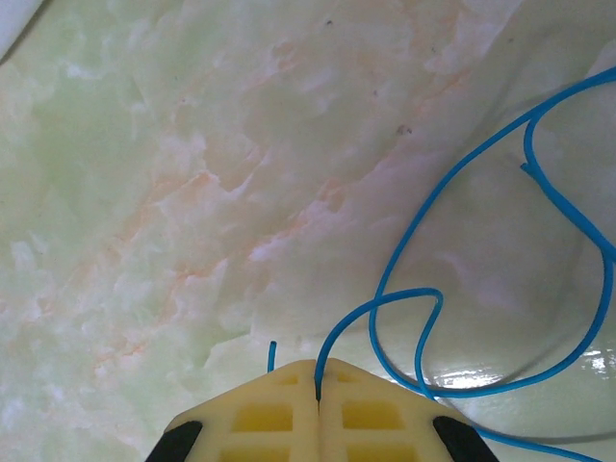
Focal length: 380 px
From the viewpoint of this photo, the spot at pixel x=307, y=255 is 5 inches away.
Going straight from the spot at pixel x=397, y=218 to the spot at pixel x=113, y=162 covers 5 inches.
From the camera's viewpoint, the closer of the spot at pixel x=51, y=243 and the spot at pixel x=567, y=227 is the spot at pixel x=567, y=227.
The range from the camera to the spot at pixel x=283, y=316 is 5 inches.
